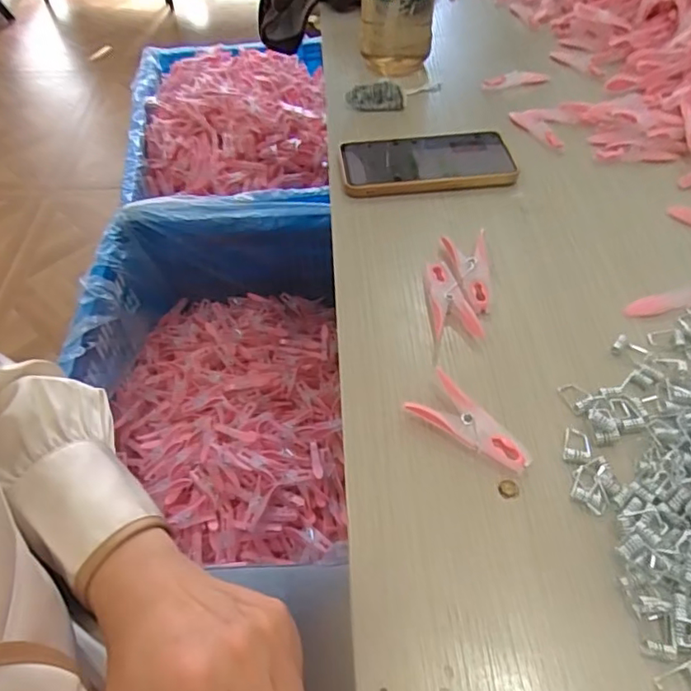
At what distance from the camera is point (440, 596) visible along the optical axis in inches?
11.78

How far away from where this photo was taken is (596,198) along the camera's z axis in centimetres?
50.0

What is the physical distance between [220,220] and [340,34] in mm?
387

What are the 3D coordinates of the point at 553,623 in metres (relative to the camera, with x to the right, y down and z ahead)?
(0.105, 0.141, 0.289)

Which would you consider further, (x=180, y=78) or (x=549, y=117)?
(x=180, y=78)

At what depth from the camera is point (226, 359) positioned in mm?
1008

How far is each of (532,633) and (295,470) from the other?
23.09 inches

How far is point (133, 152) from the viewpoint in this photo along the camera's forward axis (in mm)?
1132

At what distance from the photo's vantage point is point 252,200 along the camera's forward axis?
1.023 metres

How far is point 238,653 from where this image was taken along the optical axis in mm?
242

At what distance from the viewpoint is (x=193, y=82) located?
4.109 ft

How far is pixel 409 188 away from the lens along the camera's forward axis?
0.499 metres

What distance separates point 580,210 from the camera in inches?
19.25

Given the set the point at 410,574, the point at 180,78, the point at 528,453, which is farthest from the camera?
the point at 180,78

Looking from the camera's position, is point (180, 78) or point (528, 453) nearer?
point (528, 453)

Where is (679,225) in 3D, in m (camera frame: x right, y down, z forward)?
(0.279, -0.100, 0.476)

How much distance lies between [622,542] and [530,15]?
27.01 inches

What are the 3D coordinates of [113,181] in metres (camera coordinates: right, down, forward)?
(-0.675, -0.476, 1.658)

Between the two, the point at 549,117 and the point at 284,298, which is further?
the point at 284,298

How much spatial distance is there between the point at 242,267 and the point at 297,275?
0.346 feet

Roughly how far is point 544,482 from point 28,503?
0.954 ft

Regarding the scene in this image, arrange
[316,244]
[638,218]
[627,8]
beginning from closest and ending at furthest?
[638,218] < [627,8] < [316,244]

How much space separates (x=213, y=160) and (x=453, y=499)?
947mm
